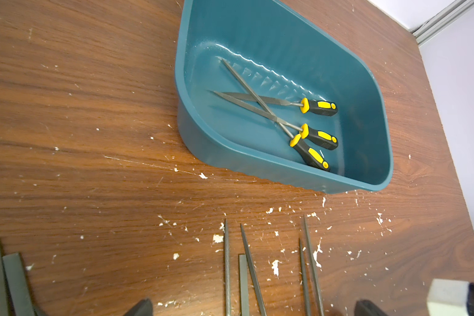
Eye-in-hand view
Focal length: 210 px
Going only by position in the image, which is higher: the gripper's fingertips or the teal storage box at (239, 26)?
The teal storage box at (239, 26).
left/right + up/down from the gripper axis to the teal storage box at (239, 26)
Left: 1.2cm / up: 13.2cm.
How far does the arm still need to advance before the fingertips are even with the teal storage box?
20.6cm.
